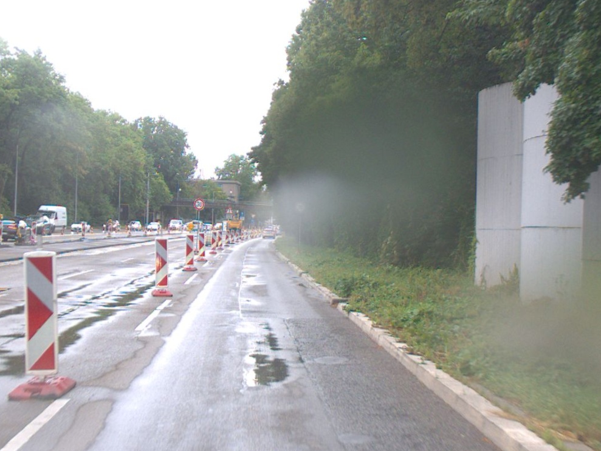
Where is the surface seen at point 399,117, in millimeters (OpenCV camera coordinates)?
(3063, -3204, 30567)

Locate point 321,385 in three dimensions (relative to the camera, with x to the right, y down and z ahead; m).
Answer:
(0.21, 1.54, 9.90)

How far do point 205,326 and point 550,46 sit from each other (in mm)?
6621

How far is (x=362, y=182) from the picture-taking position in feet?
124

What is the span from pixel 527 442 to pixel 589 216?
9.07 meters

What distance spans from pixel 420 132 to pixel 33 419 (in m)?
21.1

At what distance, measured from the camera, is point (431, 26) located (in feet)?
81.9

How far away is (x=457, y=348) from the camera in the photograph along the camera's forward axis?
11.4 meters

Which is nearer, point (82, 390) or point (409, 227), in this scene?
point (82, 390)

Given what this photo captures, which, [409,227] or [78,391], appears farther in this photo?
[409,227]

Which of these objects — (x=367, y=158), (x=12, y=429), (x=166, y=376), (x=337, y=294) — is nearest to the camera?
(x=12, y=429)

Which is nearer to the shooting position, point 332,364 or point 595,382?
point 595,382

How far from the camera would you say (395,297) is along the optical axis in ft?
62.1

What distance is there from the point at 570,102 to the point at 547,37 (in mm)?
1773

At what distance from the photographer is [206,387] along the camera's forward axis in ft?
31.8

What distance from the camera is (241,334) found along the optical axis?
48.8 ft

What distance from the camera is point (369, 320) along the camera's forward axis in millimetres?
15821

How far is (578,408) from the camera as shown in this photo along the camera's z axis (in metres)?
7.30

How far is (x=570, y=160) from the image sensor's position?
36.5ft

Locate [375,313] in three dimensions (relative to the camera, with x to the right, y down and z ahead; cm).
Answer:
(126, 141, 1651)

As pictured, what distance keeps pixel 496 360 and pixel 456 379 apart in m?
0.43

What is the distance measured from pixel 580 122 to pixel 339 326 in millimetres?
6124

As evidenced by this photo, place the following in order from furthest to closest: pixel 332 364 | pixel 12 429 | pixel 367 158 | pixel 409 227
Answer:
pixel 367 158, pixel 409 227, pixel 332 364, pixel 12 429
